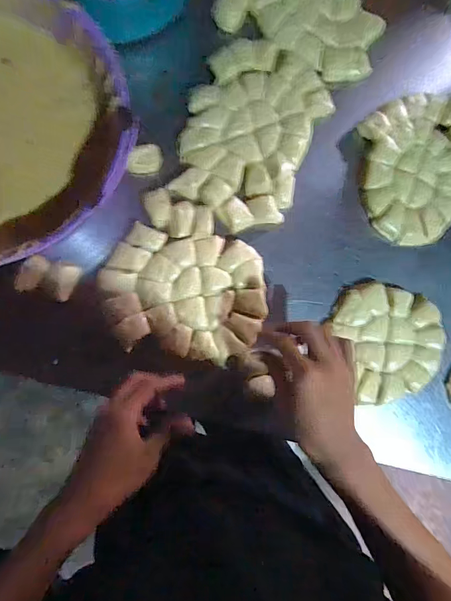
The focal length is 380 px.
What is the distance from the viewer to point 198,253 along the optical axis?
458 mm

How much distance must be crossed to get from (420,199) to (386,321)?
17.4cm

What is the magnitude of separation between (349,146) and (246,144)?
0.152 metres

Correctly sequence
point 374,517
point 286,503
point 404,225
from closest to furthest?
point 374,517, point 286,503, point 404,225

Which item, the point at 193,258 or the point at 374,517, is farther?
the point at 193,258

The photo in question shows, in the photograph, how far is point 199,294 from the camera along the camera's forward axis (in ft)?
1.500

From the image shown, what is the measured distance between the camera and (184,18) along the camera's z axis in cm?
48.3

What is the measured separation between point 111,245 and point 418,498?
5.055 ft

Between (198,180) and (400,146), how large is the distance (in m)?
0.277

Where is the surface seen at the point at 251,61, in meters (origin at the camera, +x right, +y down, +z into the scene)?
(0.034, -0.308, 0.483)

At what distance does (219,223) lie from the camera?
0.475 metres

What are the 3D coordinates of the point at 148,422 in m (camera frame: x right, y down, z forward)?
(-0.077, 0.121, 0.372)

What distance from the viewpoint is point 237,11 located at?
1.612 ft

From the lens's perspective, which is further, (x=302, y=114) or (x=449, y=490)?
(x=449, y=490)

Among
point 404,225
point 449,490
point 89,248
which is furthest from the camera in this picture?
point 449,490

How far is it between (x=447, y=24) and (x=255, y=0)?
309mm

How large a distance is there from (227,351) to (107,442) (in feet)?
0.567

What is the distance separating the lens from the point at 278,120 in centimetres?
48.3

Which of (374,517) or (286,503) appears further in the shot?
(286,503)

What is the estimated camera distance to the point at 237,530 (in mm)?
384

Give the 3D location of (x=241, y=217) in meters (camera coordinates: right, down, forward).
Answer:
(0.020, -0.104, 0.471)

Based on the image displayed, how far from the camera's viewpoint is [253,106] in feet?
1.579

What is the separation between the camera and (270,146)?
1.579 ft
